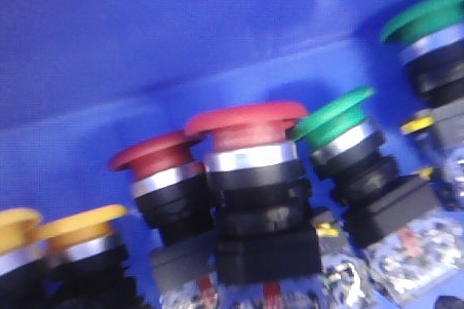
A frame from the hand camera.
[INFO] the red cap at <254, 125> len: 33 mm
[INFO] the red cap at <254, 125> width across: 12 mm
